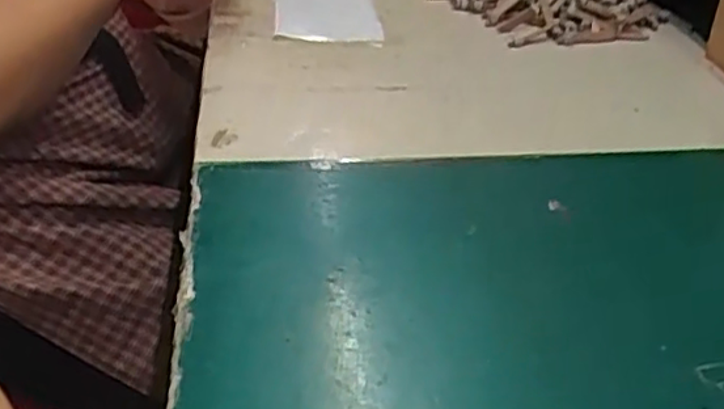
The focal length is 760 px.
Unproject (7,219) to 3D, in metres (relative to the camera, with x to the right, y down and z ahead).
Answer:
(-0.309, 0.013, 0.674)

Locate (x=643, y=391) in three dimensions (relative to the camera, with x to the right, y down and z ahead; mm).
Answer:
(123, 82, 332)

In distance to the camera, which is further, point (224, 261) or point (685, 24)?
point (685, 24)

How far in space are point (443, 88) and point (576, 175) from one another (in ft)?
0.73

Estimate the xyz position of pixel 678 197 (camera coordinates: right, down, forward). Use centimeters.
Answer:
(19.8, -0.4, 47.2)

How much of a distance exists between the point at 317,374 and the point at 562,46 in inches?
19.43

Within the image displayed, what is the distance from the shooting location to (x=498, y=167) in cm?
51.5

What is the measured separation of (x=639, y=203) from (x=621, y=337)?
13.1 centimetres

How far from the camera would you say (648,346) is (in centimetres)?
35.2

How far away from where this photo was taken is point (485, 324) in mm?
365

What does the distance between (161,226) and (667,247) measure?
492 millimetres

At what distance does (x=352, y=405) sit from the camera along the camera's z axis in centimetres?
31.8

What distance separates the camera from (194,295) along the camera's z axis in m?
0.38

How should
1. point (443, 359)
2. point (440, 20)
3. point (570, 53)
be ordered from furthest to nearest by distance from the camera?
point (440, 20)
point (570, 53)
point (443, 359)

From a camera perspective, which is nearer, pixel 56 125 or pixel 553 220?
pixel 553 220

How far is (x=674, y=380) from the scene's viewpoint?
0.34 metres

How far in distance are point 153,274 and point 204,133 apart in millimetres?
190

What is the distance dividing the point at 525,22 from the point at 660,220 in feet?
1.27

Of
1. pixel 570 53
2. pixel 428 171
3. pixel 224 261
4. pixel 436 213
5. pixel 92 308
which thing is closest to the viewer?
pixel 224 261

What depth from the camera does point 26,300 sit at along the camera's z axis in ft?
2.12

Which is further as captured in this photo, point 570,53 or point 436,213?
point 570,53

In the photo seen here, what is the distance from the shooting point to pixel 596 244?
16.78 inches

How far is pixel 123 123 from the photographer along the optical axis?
2.697ft
